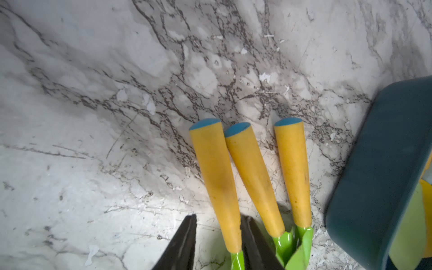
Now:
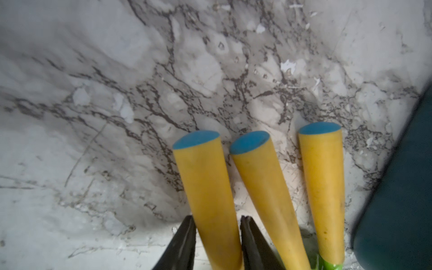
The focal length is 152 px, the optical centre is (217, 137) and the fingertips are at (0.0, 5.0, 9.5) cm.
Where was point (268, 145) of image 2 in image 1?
[249, 130]
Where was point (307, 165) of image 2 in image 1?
[280, 149]
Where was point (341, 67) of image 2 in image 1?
[305, 78]
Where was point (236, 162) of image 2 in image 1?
[227, 142]
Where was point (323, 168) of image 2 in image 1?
[290, 150]
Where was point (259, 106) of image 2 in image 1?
[244, 105]
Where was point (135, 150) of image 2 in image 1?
[155, 134]
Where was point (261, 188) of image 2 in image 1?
[244, 161]
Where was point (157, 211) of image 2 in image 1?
[169, 182]
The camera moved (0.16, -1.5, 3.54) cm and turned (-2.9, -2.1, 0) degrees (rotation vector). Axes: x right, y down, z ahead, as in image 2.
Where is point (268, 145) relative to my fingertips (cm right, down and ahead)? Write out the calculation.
In image 1: (249, 130)
Lens distortion: small
Without the rotation = (249, 130) rotated by (2.9, 2.1, 0) degrees = (255, 122)
Disparity in y = 122 - 145 = -23 px
Pixels from centre = 122 - 137 = -15 px
Depth = (focal length × move down - pixels from centre × move ahead) / disparity = (152 × (-1.5) - (-15) × 3.54) / (-23) = (-228 - (-53.1)) / (-23) = -174.9 / (-23) = 7.6 cm
Right of the camera = (x - centre x) × depth / focal length = (268 - 217) × 7.6 / 152 = 2.5 cm
Down from the camera = (y - centre y) × depth / focal length = (145 - 137) × 7.6 / 152 = 0.4 cm
Offset = (right, down, depth) - fingertips = (2.5, 0.4, 7.6) - (0.0, 5.0, 9.5) = (2.5, -4.6, -1.9) cm
If I closed now, would that point be between the fingertips? no
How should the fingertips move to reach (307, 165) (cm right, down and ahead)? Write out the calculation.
In image 1: (280, 149)
Lens distortion: small
Without the rotation = (280, 149) rotated by (2.9, 2.1, 0) degrees = (286, 141)
Disparity in y = 141 - 165 = -24 px
Pixels from centre = 141 - 137 = 4 px
Depth = (focal length × move down - pixels from centre × move ahead) / disparity = (152 × (-1.5) - 4 × 3.54) / (-24) = (-228 - 14.16) / (-24) = -242.16 / (-24) = 10.1 cm
Right of the camera ≈ 6.0 cm
Down from the camera ≈ 1.7 cm
Offset = (right, down, depth) - fingertips = (6.0, 1.7, 10.1) - (0.0, 5.0, 9.5) = (6.0, -3.3, 0.6) cm
If I closed now, would that point be between the fingertips? no
